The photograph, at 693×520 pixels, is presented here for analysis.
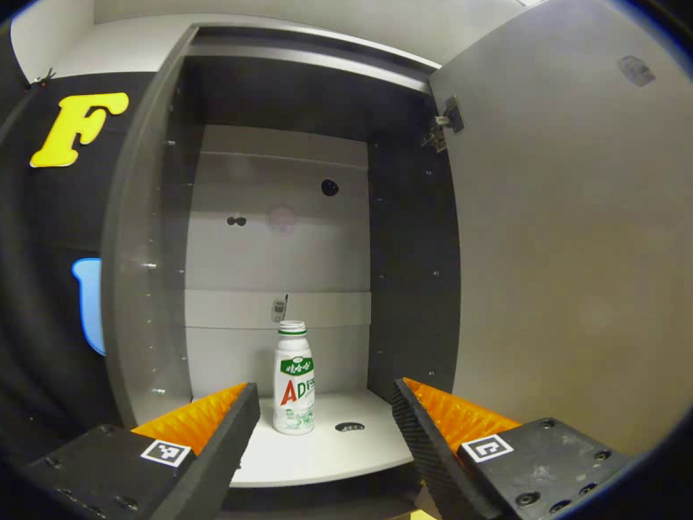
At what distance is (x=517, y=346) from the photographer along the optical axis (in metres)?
0.241

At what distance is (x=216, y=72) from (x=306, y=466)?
0.614 m

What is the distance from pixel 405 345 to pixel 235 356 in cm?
30.7

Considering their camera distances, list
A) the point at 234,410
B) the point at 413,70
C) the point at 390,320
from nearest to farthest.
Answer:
1. the point at 234,410
2. the point at 413,70
3. the point at 390,320

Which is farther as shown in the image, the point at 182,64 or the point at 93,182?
the point at 93,182

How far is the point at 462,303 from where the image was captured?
1.071 feet

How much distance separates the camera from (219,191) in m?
0.501

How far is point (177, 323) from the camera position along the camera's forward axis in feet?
1.243

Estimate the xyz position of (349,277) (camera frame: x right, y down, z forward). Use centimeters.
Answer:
(0.6, 4.0, 57.7)

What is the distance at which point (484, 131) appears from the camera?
0.279 metres

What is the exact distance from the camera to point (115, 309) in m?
0.169

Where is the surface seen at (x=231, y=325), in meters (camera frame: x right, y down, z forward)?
(-0.209, 0.138, 0.478)

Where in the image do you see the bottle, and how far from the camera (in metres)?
(294,379), 0.356 metres

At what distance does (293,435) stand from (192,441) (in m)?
0.356

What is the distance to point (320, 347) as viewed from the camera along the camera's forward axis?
1.766ft

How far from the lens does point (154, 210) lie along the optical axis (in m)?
0.262

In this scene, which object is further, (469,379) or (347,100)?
(347,100)

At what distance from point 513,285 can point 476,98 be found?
10.16 inches
